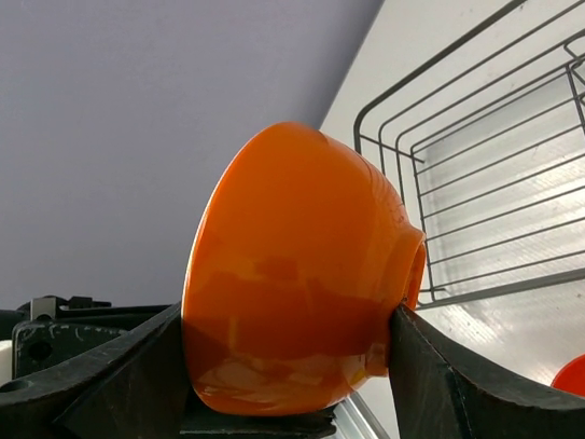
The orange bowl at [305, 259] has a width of 6.3 centimeters.
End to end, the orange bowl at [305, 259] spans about 9.4 centimeters.
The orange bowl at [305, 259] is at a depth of 12.1 centimeters.
